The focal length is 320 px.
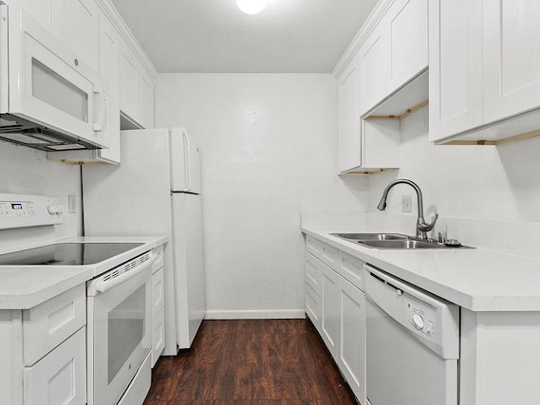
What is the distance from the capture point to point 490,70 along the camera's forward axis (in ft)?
3.65

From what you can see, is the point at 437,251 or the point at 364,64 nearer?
the point at 437,251

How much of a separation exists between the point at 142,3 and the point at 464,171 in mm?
2095

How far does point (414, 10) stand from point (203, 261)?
2365 millimetres

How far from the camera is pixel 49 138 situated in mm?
1469

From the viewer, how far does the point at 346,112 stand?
2.72 m

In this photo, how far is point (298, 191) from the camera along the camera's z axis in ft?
9.80

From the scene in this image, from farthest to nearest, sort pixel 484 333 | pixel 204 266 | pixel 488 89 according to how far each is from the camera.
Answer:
pixel 204 266, pixel 488 89, pixel 484 333

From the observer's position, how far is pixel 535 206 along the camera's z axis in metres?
1.31

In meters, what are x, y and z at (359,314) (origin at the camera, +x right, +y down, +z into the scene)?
(0.43, 0.54, 1.54)

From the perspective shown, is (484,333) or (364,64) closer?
(484,333)

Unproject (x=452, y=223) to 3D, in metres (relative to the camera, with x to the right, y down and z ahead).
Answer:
(0.97, 0.11, 1.73)

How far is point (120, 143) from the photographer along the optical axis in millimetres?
2112

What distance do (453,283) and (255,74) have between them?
2604 millimetres

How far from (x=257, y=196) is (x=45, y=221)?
170 centimetres

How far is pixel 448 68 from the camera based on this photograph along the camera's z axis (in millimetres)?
1324

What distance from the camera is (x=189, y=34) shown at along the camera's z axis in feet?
7.47

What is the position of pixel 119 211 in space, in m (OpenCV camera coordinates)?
(-1.05, 0.07, 2.16)

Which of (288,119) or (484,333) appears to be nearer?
(484,333)

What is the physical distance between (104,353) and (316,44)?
7.97 ft

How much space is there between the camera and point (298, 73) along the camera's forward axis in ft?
9.77

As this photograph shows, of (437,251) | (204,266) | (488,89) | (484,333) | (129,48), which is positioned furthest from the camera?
(204,266)

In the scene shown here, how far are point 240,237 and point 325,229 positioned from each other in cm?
79
